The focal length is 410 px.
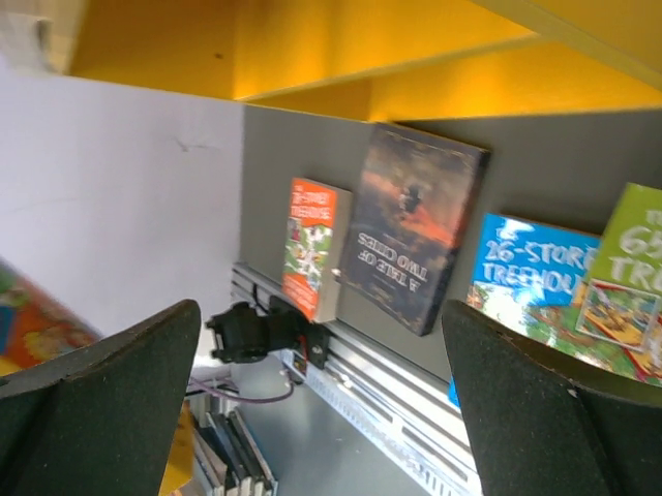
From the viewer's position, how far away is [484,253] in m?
0.374

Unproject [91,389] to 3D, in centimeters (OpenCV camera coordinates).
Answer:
(-4.7, 2.7, 7.9)

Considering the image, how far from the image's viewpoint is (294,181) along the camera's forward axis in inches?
25.73

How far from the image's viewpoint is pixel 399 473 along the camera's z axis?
1.680 feet

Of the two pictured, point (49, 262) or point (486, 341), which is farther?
point (49, 262)

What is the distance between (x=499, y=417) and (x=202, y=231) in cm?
86.7

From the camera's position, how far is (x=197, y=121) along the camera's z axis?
0.844 metres

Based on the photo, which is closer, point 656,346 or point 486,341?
point 486,341

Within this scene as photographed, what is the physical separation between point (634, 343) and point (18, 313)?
1.243ft

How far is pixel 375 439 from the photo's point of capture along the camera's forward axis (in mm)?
548

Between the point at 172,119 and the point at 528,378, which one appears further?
the point at 172,119

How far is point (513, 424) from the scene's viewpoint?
9.4cm

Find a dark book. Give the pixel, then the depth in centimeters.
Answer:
[414,222], 44.7 centimeters

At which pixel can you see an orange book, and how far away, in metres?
(313, 249), 0.611 metres

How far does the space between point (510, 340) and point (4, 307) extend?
0.256 m

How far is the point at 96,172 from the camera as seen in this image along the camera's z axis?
2.503 ft

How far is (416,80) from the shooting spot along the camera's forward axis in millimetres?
443

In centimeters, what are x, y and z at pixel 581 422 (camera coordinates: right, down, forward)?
(4.3, 2.9, 6.9)

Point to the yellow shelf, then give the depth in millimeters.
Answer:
[310,41], 288 millimeters

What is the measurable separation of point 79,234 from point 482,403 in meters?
0.843
